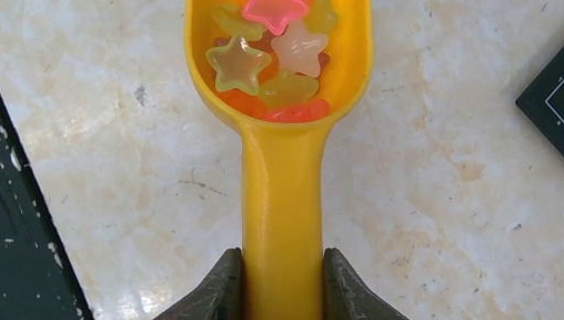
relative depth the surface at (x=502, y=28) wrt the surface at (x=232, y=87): 18.4 cm
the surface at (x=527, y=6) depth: 33.4 cm
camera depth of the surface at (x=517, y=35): 33.5 cm
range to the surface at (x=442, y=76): 33.1 cm
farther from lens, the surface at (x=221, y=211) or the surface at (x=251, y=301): The surface at (x=221, y=211)
